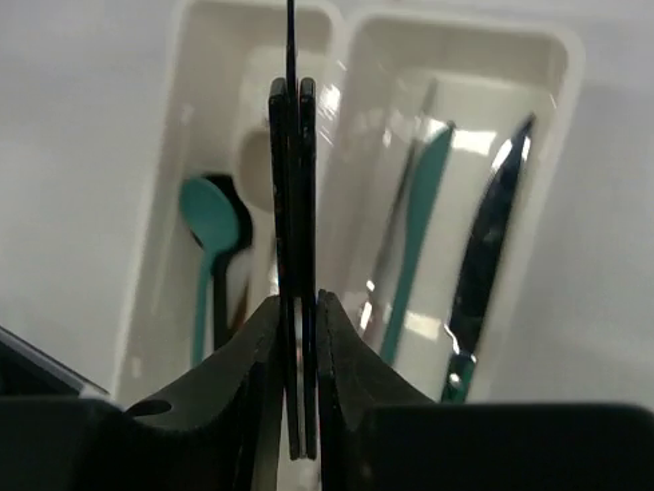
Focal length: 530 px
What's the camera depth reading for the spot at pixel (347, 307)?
0.289 m

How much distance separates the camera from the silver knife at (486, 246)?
0.254 m

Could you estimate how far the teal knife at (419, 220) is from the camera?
0.269 m

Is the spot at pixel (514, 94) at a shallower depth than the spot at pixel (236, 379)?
no

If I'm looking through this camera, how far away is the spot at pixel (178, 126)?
0.279 m

